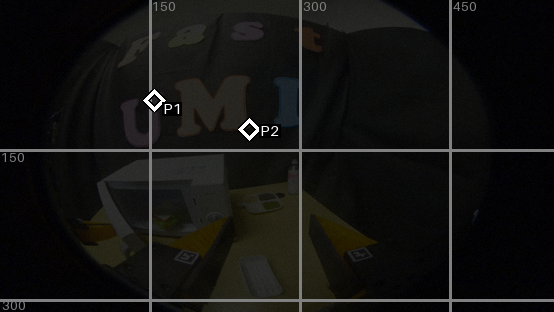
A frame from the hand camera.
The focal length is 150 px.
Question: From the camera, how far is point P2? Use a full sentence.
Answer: The photo places point P2 at a depth of 0.713 m.

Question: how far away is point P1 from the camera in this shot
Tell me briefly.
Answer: Measured from the camera, point P1 is 0.492 m away.

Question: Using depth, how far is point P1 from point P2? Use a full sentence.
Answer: Point P2 lies at a distance from point P1 of about 0.532 m.

